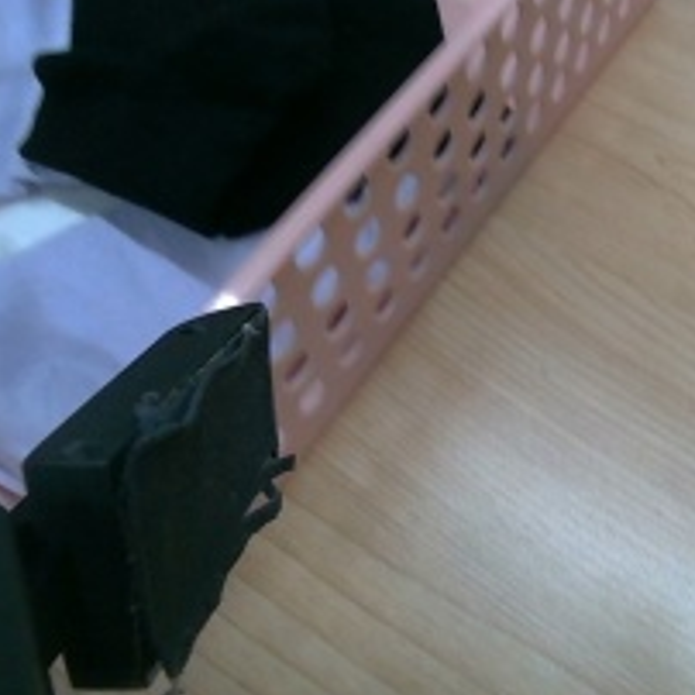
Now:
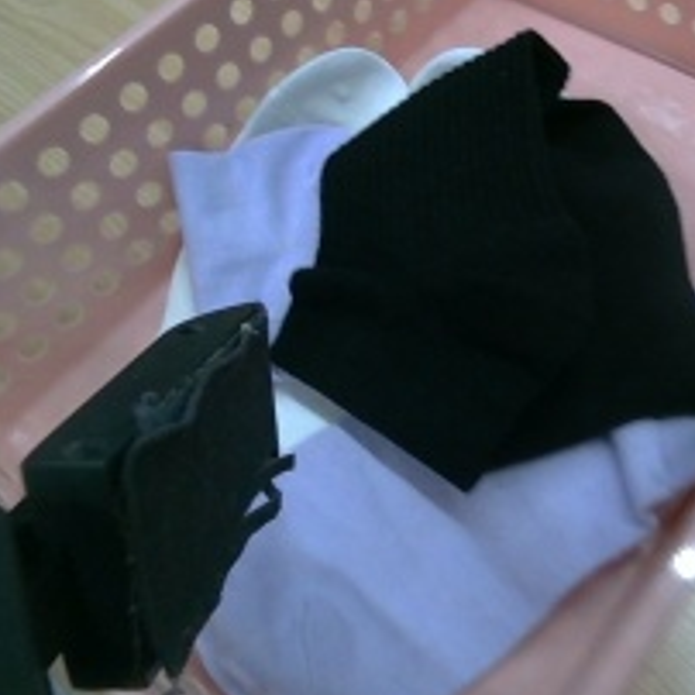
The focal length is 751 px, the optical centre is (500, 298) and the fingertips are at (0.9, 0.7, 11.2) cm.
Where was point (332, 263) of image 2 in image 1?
[79, 49]
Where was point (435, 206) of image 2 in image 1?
out of view
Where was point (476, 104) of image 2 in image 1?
out of view
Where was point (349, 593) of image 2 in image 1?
[102, 364]
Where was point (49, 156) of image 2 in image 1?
out of view
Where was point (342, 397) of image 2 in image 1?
[91, 173]
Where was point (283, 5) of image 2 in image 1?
out of view
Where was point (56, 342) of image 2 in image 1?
out of view
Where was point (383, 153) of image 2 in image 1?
out of view
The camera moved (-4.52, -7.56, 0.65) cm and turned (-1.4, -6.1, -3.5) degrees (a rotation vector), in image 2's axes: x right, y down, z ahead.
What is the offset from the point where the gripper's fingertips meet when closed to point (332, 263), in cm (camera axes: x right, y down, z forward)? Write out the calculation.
In image 1: (79, 49)
Lens distortion: small
With the camera's turn undone = (79, 49) rotated by (1.4, 6.1, 3.5) degrees = (191, 20)
Disparity in y = 20 − 263 = -243 px
Pixels from centre = 20 − 298 = -278 px
Depth = (focal length × move down − pixels from centre × move ahead) / disparity = (751 × (-7.56) − (-278) × 0.65) / (-243) = (-5677.56 − (-180.7)) / (-243) = -5496.86 / (-243) = 22.6 cm
Right of the camera = (x − centre x) × depth / focal length = (332 − 500) × 22.6 / 751 = -5.1 cm
Down from the camera = (y − centre y) × depth / focal length = (263 − 298) × 22.6 / 751 = -1.1 cm
From the fingertips = (right, down, depth) − fingertips = (-5.1, -1.1, 22.6) − (0.9, 0.7, 11.2) = (-6.0, -1.8, 11.4) cm
Between the fingers? no
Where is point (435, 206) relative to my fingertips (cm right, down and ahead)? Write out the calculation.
In image 1: out of view, so can't triangulate
Depth ≈ 21.9 cm
Right of the camera = (x − centre x) × depth / focal length = (435 − 500) × 21.9 / 751 = -1.9 cm
Down from the camera = (y − centre y) × depth / focal length = (206 − 298) × 21.9 / 751 = -2.7 cm
From the fingertips = (right, down, depth) − fingertips = (-1.9, -2.7, 21.9) − (0.9, 0.7, 11.2) = (-2.8, -3.4, 10.7) cm
Between the fingers? no
